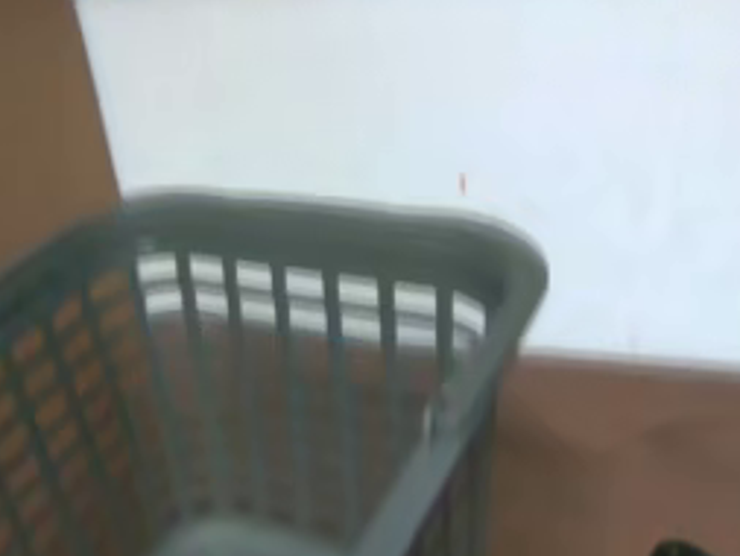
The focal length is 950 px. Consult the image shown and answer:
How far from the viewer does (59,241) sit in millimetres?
565

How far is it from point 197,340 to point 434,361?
0.544ft

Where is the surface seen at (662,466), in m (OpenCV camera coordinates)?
(0.216, 0.141, 0.756)

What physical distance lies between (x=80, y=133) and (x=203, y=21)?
156mm

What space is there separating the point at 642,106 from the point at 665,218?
3.81 inches

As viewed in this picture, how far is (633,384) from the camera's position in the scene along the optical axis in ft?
2.771

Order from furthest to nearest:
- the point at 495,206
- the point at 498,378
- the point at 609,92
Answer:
1. the point at 495,206
2. the point at 609,92
3. the point at 498,378

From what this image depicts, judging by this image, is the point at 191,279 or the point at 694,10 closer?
the point at 191,279

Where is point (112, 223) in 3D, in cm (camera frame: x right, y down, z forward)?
(-16.5, -3.5, 59.1)

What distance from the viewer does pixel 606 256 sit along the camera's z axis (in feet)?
2.750

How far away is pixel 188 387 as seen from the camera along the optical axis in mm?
646

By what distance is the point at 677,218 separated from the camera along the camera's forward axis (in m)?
0.805

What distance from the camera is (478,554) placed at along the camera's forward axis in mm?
524

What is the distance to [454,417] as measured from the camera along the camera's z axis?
0.380 meters

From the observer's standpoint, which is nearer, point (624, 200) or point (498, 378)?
point (498, 378)

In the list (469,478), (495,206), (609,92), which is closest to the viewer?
(469,478)

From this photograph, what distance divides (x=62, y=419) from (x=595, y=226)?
468 millimetres

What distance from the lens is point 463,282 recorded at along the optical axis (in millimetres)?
509

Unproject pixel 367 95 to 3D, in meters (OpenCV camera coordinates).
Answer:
(-0.005, -0.157, 0.822)

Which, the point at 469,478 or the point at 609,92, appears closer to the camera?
the point at 469,478

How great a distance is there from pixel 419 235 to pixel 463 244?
25mm

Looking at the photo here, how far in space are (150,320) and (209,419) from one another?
0.083 meters

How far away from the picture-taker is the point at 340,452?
0.630m
